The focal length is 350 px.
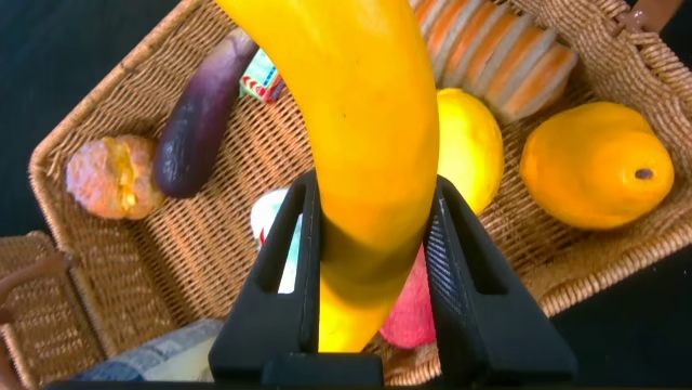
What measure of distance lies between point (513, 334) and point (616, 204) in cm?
13.7

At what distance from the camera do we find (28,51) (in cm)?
38.8

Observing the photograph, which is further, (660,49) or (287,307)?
(660,49)

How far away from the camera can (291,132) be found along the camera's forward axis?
0.295 metres

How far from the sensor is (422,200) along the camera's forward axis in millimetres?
99

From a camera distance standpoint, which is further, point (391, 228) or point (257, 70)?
point (257, 70)

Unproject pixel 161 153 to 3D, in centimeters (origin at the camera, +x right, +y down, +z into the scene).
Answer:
(-14.6, -3.6, 28.1)

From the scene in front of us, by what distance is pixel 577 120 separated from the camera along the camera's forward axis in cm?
18.5

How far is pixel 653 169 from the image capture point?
0.150 m

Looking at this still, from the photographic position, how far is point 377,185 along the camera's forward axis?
9.0cm

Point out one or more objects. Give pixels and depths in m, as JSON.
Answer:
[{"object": "basket", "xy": [97, 129], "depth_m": 0.302}, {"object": "banana", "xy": [368, 108], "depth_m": 0.078}]

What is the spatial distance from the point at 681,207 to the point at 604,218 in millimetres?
34

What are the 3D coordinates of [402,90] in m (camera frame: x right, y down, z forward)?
(0.013, -0.024, 0.078)

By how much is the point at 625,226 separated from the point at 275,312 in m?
0.215

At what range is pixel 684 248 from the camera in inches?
8.43

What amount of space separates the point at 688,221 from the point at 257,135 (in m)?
0.283

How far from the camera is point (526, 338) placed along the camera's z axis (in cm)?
6.8

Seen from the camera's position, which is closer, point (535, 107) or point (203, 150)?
point (535, 107)
